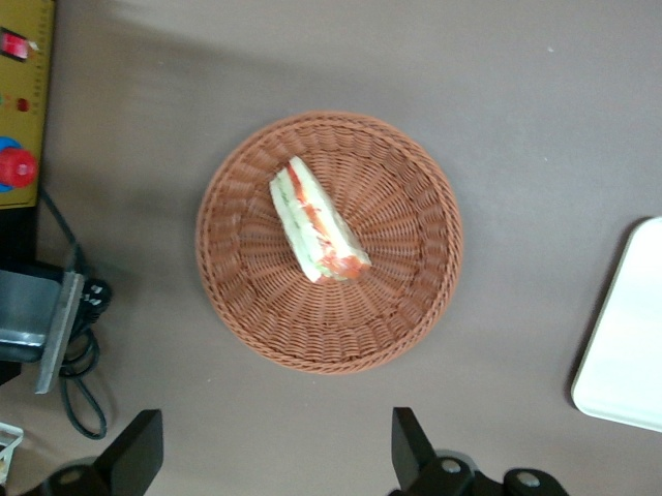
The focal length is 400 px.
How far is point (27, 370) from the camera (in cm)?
54.4
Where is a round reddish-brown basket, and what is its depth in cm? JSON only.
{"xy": [419, 295], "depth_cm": 47.5}
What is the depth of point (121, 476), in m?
0.111
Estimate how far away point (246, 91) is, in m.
0.471
